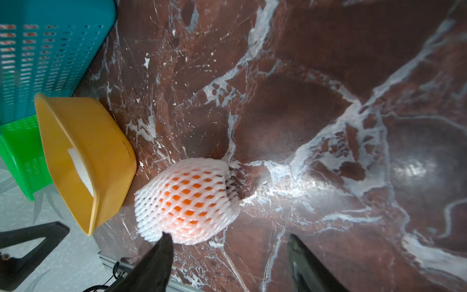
What lateral offset separates the blue basket at 52,32 from the gripper's fingertips in cm? Digits only. Count right as positive.
Answer:
-16.6
how much distance between gripper fingers and the yellow tub at 78,127
(in cm) Digits only.
Answer:
23.2
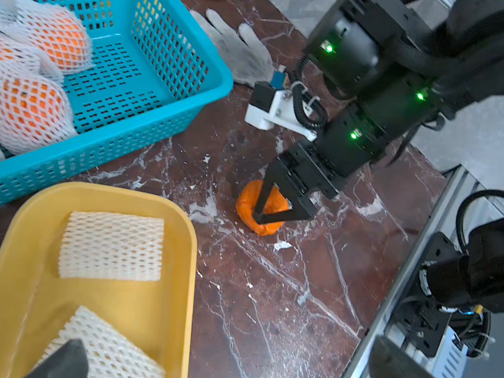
What lateral offset separates the yellow tray at 29,301 from the gripper's fingertips in cm? Digits only. Positive means right.
Answer:
-18.9
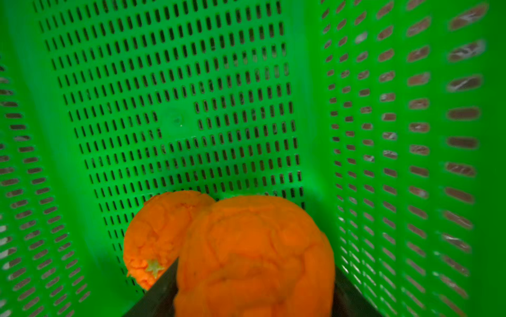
What lateral offset separates the green basket at 332,105 from the gripper's fingertips in cm? Digits only. Count right as positive.
Answer:
4.9
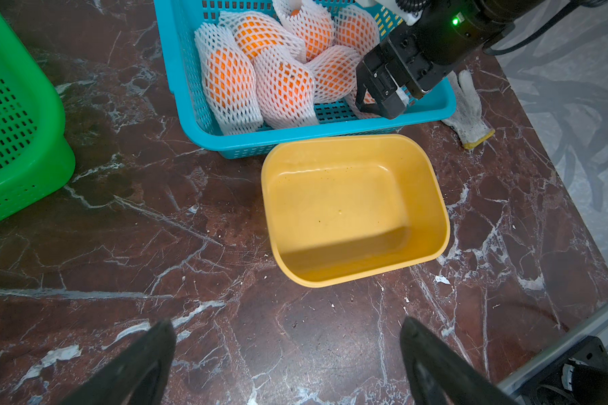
What lateral offset separates the green basket at 25,134 from the gripper's fingertips in cm? Digits only. Use signs: + is right.
Answer:
-30.4
